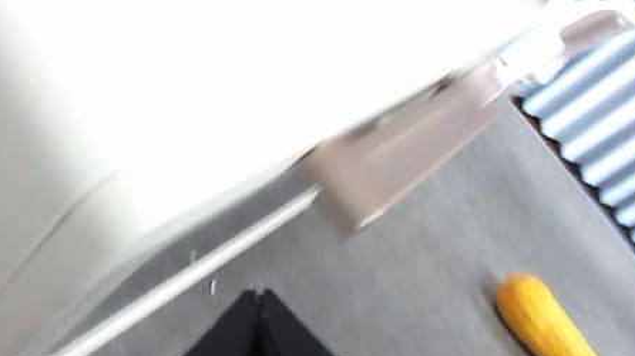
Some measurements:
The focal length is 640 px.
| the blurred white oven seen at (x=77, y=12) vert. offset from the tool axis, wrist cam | up: 6cm |
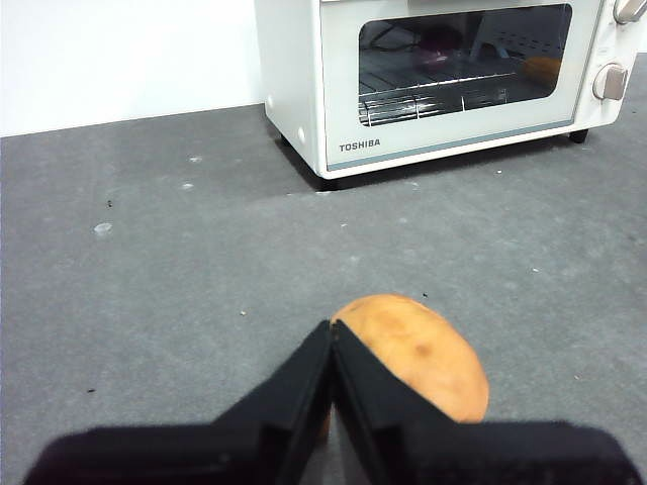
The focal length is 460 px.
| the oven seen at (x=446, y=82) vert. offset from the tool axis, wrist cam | up: 6cm |
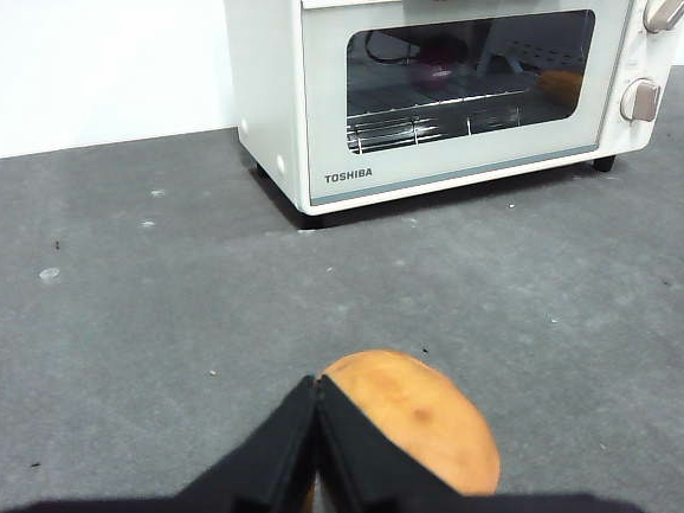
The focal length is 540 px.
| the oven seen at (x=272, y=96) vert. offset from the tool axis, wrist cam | up: 6cm |
